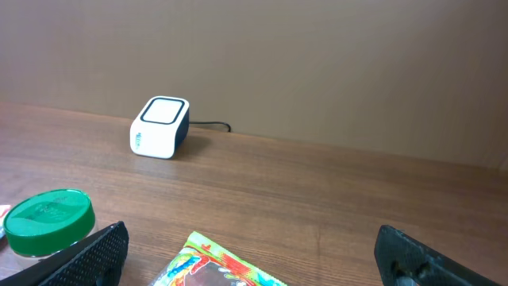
To approach the jar located at x=50, y=222 from its side facing away from the gripper, should you come in from the left or right, in the camera's view? Left.
After a pan to centre the jar located at x=50, y=222 that stops halfway, on which side of centre does the jar located at x=50, y=222 remain, left or right? Left.
